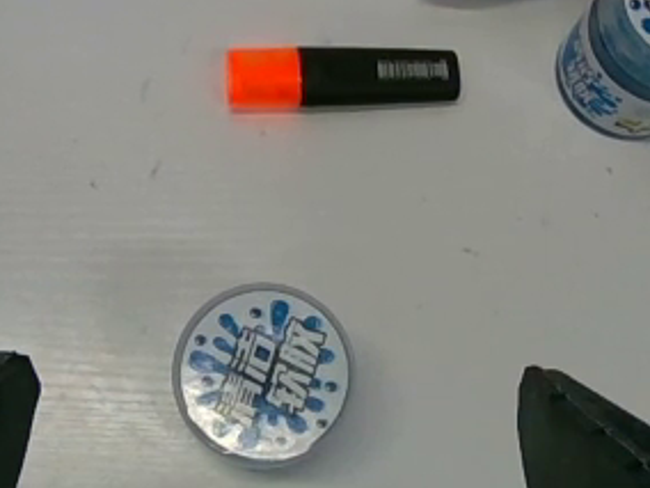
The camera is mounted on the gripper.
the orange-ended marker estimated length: 103mm
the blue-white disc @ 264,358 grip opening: 61mm
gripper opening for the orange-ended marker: 25mm
